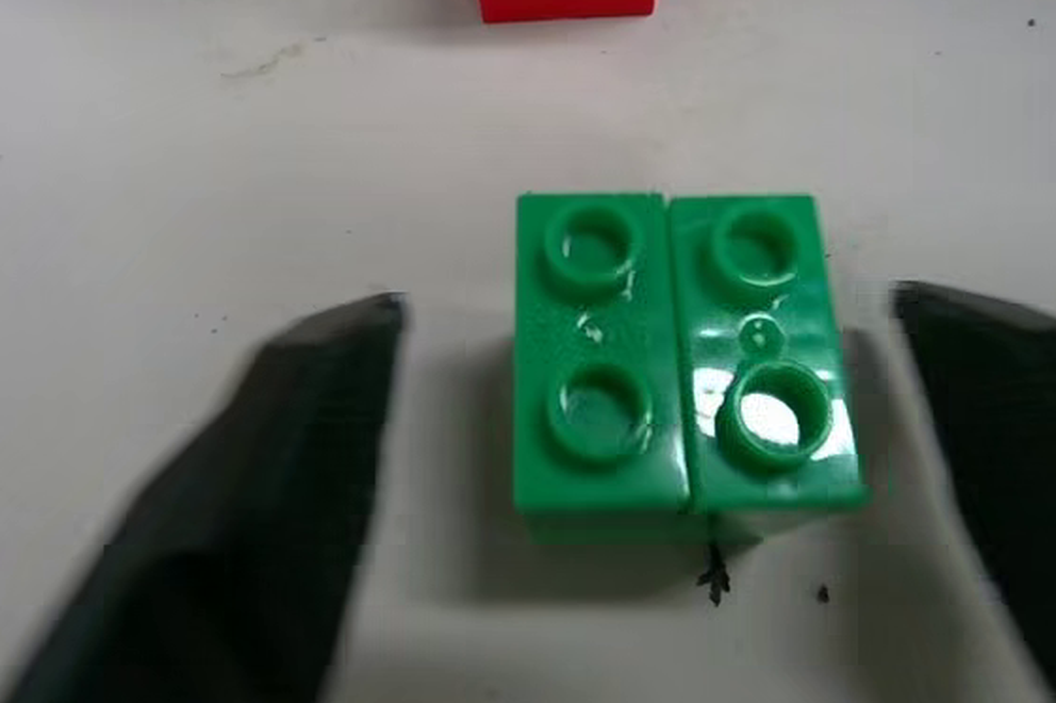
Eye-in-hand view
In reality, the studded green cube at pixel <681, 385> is 3.4 centimetres wide.
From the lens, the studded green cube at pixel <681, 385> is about 7.7 centimetres away.
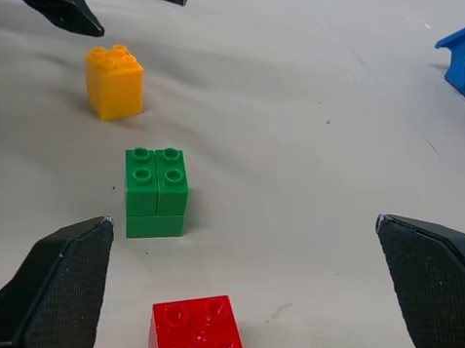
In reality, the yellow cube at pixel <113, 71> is 3.8 centimetres wide.
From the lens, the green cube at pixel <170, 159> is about 20.0 centimetres away.
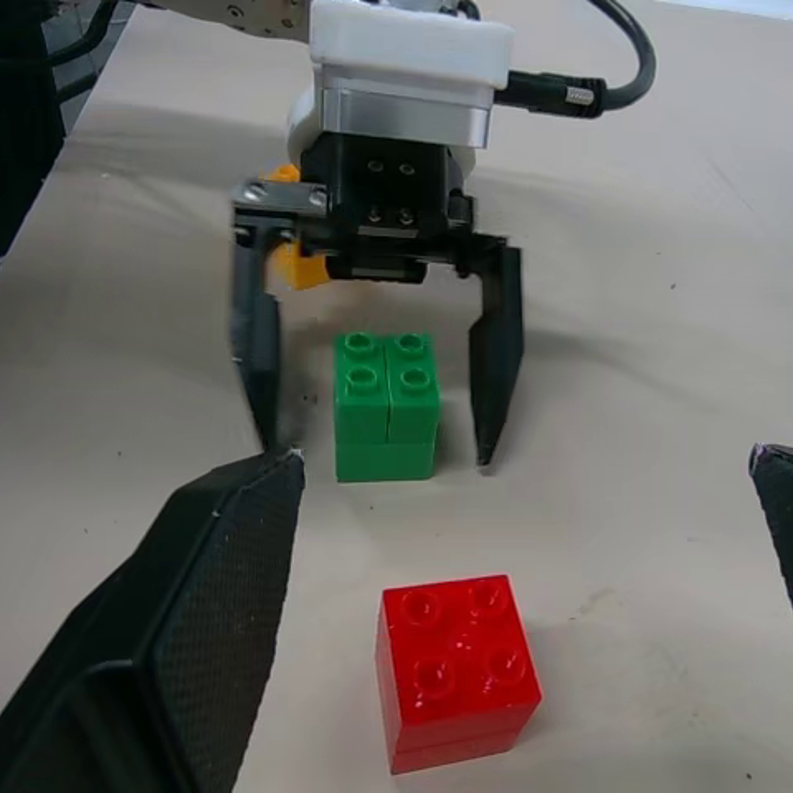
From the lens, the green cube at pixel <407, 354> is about 20.5 centimetres away.
